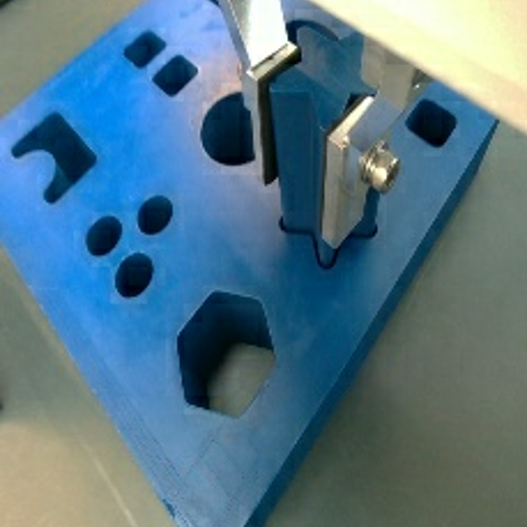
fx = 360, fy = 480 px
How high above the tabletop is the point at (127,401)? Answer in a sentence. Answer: It's 49 mm up.
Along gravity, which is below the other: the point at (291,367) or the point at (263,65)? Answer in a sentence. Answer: It's the point at (291,367).
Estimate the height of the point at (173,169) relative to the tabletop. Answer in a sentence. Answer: Its height is 49 mm.
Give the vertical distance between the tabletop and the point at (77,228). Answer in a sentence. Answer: Its height is 49 mm.
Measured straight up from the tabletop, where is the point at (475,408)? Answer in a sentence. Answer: It's 0 mm up.
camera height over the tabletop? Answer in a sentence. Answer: It's 195 mm up.
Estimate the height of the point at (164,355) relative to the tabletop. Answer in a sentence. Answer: It's 49 mm up.
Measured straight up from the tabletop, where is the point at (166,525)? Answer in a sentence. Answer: It's 0 mm up.
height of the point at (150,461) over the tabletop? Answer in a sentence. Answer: Its height is 49 mm.
